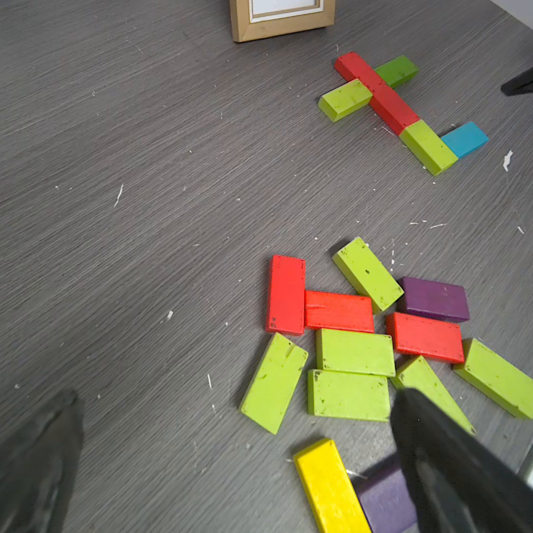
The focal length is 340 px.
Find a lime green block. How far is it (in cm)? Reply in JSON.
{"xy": [486, 368], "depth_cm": 27.2}
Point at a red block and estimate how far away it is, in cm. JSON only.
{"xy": [285, 306], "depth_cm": 27.4}
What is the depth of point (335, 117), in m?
0.387
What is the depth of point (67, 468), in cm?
8.9
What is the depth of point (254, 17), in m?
0.417
